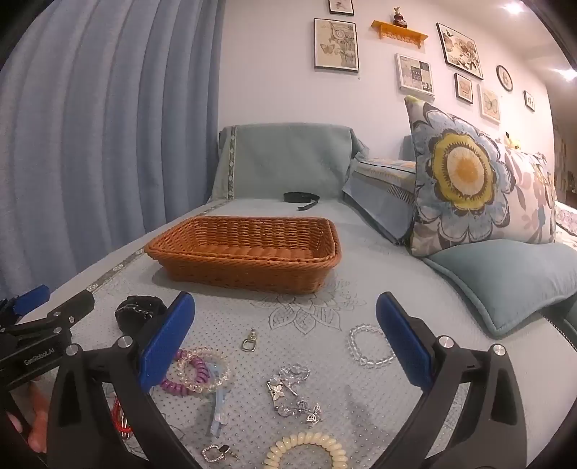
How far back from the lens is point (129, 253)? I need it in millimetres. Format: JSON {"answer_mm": 436}
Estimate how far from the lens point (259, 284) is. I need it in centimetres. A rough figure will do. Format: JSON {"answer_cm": 29}
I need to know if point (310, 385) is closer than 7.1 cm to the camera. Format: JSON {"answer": false}
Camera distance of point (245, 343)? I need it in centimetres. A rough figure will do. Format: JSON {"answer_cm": 21}
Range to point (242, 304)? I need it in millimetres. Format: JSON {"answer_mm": 272}
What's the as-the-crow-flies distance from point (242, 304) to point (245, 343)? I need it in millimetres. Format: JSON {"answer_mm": 72}
